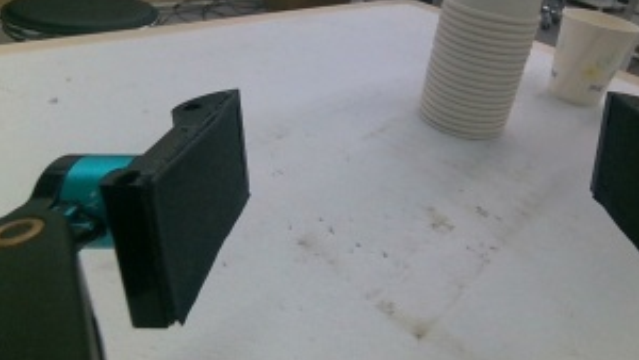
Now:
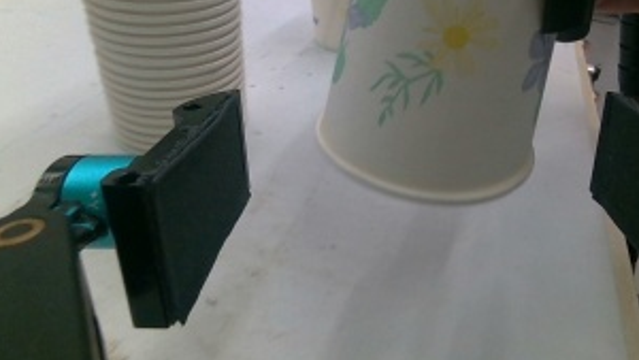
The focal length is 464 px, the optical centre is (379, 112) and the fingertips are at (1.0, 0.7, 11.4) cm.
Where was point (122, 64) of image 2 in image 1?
[454, 65]
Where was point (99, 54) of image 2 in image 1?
[437, 56]
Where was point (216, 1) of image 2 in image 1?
[524, 38]
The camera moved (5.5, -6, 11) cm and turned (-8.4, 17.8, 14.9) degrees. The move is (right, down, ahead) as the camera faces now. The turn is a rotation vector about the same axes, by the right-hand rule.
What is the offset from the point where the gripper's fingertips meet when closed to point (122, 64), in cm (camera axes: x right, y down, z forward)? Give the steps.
Same point in image 1: (454, 65)
Lens distortion: small
Corrected for the turn = (454, 65) rotated by (8.4, -17.8, -14.9) degrees = (286, -5)
Parallax in x = 286 - 122 = 164 px
Pixels from centre = 286 - 379 = -93 px
Depth = (focal length * move right - pixels from centre * move ahead) / parallax = (464 * 5.5 - (-93) * 11) / 164 = (2552 - (-1023)) / 164 = 3575 / 164 = 21.8 cm
Right of the camera = (x - centre x) * depth / focal length = (122 - 379) * 21.8 / 464 = -12.1 cm
Down from the camera = (y - centre y) * depth / focal length = (64 - 112) * 21.8 / 464 = -2.3 cm
From the fingertips = (right, down, depth) - fingertips = (-12.1, -2.3, 21.8) - (1.0, 0.7, 11.4) = (-13.1, -3.0, 10.4) cm
Between the fingers? no
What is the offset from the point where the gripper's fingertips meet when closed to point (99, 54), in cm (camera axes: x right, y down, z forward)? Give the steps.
Same point in image 1: (437, 56)
Lens distortion: small
Corrected for the turn = (437, 56) rotated by (8.4, -17.8, -14.9) degrees = (266, -10)
Parallax in x = 266 - 99 = 167 px
Pixels from centre = 266 - 379 = -113 px
Depth = (focal length * move right - pixels from centre * move ahead) / parallax = (464 * 5.5 - (-113) * 11) / 167 = (2552 - (-1243)) / 167 = 3795 / 167 = 22.7 cm
Right of the camera ~ -13.9 cm
Down from the camera ~ -2.9 cm
From the fingertips = (right, down, depth) - fingertips = (-13.9, -2.9, 22.7) - (1.0, 0.7, 11.4) = (-14.9, -3.6, 11.3) cm
Between the fingers? no
